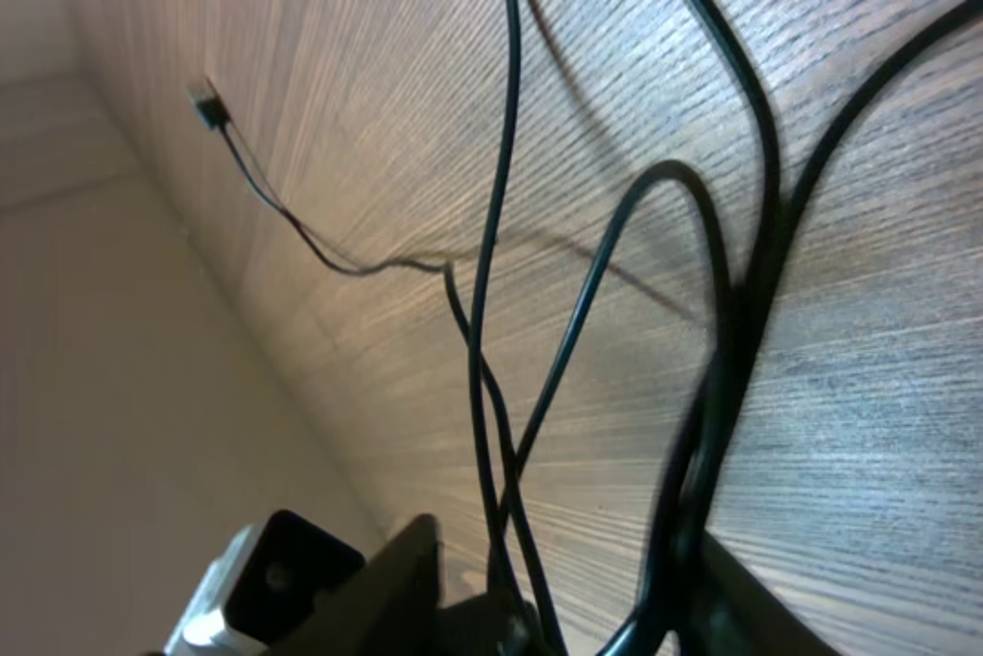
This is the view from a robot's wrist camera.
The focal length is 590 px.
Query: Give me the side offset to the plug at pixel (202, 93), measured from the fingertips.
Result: It's 23.4cm left.
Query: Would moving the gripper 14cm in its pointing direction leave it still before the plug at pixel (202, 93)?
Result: Yes
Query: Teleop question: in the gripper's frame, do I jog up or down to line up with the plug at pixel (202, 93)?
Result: It's up.
